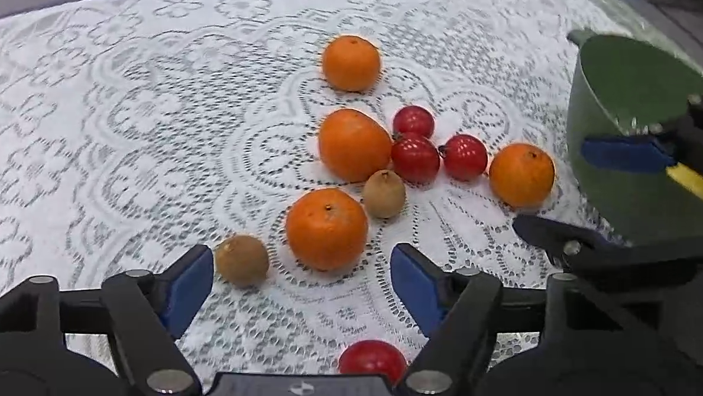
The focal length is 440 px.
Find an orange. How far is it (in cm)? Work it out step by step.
Pixel: (326, 227)
Edge pixels: (319, 189), (335, 269)
Size in pixels = √((335 - 319)² + (269 - 189)²) = 82 px
Real size ≈ 4.2 cm
Distance from the camera = focal length × real size / size in pixels = 440 × 4.2 / 82 = 22.5 cm
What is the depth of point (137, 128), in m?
0.311
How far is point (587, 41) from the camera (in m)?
0.276
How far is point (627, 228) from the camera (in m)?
0.224
